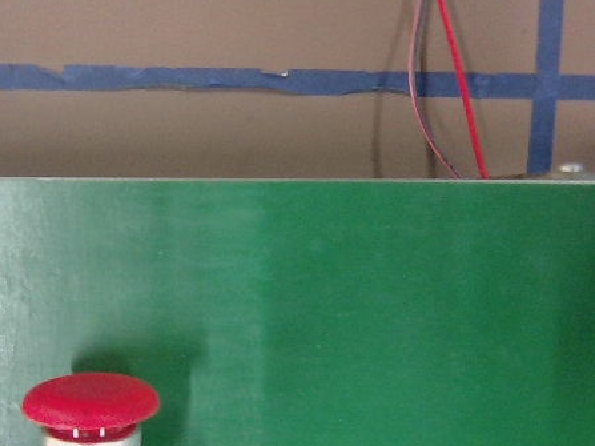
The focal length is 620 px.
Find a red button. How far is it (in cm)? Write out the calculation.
Pixel: (84, 406)
Edge pixels: (23, 407), (159, 407)
Apparent size = 159 − 23 = 136 px
Physical size ≈ 3.8 cm
Distance from the camera = focal length × physical size ÷ apparent size = 620 × 3.8 ÷ 136 = 17.3 cm
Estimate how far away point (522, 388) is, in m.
0.204
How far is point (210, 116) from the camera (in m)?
0.251
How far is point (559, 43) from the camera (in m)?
0.248
